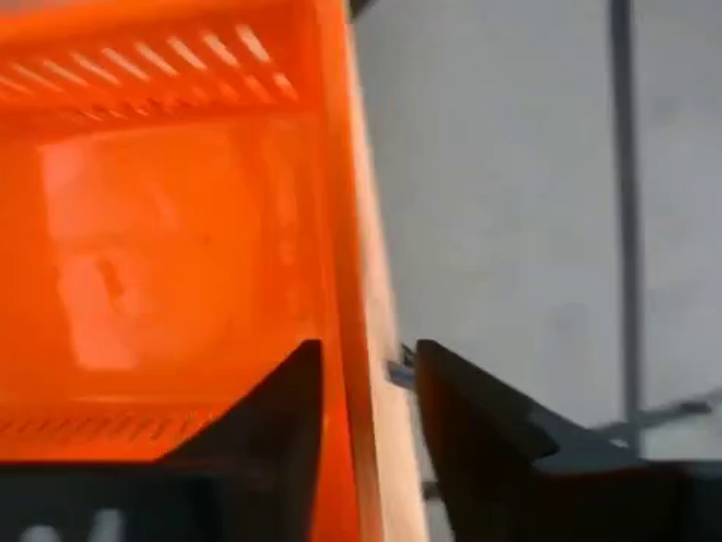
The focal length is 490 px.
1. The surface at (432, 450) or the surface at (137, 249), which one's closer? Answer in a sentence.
Of the surface at (137, 249) and the surface at (432, 450), the camera is closer to the surface at (432, 450).
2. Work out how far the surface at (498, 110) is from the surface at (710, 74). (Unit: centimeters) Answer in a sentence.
Measured point to point, the surface at (498, 110) and the surface at (710, 74) are 40.3 cm apart.
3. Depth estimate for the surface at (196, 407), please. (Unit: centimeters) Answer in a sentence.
Looking through the camera, the surface at (196, 407) is about 19.9 cm away.
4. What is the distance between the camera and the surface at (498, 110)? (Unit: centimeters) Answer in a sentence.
The distance from the camera to the surface at (498, 110) comes out to 83.7 cm.
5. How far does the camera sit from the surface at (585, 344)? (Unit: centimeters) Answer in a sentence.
From the viewpoint of this photo, the surface at (585, 344) is 95.6 cm away.
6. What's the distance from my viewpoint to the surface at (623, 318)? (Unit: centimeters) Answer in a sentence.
The range from the camera to the surface at (623, 318) is 96.2 cm.
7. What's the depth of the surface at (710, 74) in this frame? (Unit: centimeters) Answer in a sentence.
Looking through the camera, the surface at (710, 74) is about 90.4 cm away.
